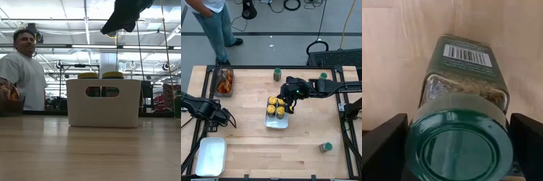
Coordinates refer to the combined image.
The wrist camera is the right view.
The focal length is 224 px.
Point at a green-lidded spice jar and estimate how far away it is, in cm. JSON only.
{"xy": [457, 142], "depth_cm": 8.5}
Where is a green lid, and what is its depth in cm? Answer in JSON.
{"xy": [422, 142], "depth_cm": 8.6}
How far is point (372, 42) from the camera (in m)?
0.18
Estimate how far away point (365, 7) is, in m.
0.17
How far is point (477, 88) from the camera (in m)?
0.10
